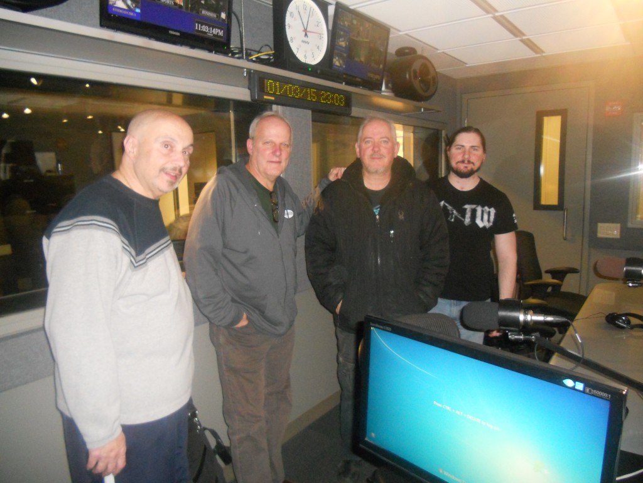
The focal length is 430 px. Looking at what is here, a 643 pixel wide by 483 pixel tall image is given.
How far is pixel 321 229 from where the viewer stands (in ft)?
6.97

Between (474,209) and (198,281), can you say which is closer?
(198,281)

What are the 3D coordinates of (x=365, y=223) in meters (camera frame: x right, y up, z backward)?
(0.21, 0.09, -2.04)

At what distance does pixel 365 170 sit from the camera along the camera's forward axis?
83.8 inches

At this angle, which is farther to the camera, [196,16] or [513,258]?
[513,258]

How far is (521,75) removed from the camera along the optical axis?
4.38m

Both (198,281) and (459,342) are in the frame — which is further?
(198,281)

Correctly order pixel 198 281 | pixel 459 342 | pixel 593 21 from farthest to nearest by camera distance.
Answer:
pixel 593 21, pixel 198 281, pixel 459 342

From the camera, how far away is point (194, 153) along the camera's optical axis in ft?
8.05

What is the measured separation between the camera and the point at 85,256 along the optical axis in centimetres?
107

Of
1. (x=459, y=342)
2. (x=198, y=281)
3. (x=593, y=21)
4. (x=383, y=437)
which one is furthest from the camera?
(x=593, y=21)

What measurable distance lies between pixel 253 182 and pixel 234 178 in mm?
103

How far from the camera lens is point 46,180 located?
1.66 m

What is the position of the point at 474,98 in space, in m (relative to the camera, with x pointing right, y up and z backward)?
(1.67, 1.56, -4.66)

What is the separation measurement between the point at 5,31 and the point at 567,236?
4.59 meters

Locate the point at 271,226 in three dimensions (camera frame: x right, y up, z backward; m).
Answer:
(-0.22, 0.06, -1.85)

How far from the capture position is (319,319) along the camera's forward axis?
2801 mm

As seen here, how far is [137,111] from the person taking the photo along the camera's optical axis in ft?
6.38

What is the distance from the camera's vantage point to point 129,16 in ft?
4.96

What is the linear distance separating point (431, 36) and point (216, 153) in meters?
1.85

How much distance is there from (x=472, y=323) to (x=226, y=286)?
1.12m

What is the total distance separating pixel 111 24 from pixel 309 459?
2.25 metres

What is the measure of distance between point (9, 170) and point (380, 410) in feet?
5.07
